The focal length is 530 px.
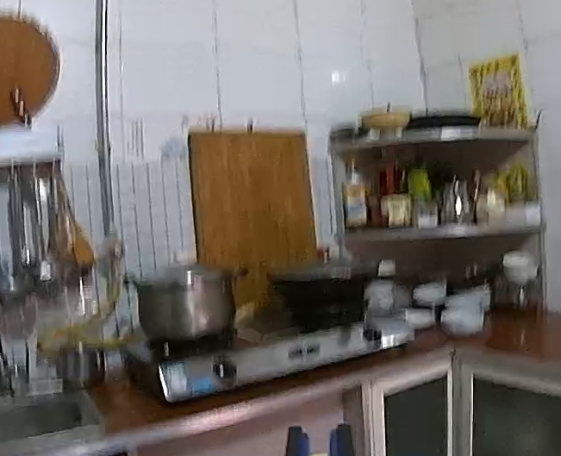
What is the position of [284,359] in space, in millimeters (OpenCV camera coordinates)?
(9, 306, 1213)

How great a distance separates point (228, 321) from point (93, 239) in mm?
509

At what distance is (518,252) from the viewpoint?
1.806 meters

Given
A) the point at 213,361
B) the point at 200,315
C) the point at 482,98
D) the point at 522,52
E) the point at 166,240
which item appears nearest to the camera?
the point at 213,361

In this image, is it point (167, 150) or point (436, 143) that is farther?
point (436, 143)

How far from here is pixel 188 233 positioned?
1650 millimetres

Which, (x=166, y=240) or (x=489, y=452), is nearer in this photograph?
(x=489, y=452)

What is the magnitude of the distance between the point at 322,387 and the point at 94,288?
0.725 meters

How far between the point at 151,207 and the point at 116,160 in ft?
0.587

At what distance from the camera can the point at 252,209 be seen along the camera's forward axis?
1.741m

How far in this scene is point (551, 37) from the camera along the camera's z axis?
1.638 m

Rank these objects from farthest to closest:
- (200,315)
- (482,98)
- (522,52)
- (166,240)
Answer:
(482,98), (522,52), (166,240), (200,315)

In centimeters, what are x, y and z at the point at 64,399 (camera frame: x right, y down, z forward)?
(-54.3, 40.7, 119.1)

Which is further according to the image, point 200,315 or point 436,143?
point 436,143

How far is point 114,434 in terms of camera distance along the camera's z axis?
941 mm

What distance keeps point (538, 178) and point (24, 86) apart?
171.7 cm

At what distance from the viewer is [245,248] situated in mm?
1718

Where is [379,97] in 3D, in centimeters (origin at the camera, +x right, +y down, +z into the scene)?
(39.0, -53.1, 207.7)

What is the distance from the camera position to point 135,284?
1.273m

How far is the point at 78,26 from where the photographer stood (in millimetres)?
1496

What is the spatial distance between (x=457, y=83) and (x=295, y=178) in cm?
82.3

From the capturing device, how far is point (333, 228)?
6.321ft

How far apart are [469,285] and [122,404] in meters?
1.351
